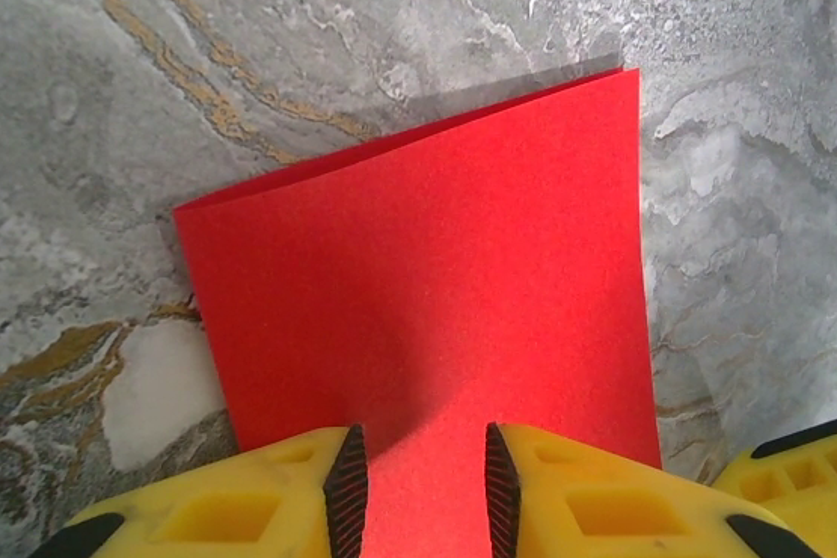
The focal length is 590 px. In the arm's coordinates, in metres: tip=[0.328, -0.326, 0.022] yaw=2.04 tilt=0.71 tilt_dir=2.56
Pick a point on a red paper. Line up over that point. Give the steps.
Red paper: at (426, 285)
Spot straight below the gripper: (394, 438)
Offset right in the picture ≈ 0.006 m
Offset up in the picture ≈ 0.026 m
Picture right, in the arm's axes = (cos(yaw), sin(yaw)) = (cos(2.04), sin(2.04)) = (-0.452, 0.892)
Picture up, in the arm's axes = (-sin(yaw), cos(yaw)) = (-0.892, -0.452)
Move = offset right × picture right + offset up × picture up = 0.006 × (-0.452, 0.892) + 0.026 × (-0.892, -0.452) = (-0.026, -0.006) m
New position = tip + move = (0.328, -0.326) + (-0.026, -0.006) = (0.302, -0.332) m
Length of the move = √((-0.026)² + (-0.006)²) = 0.027 m
Lined up already (within 0.02 m)? 0.027 ≥ 0.02, so no
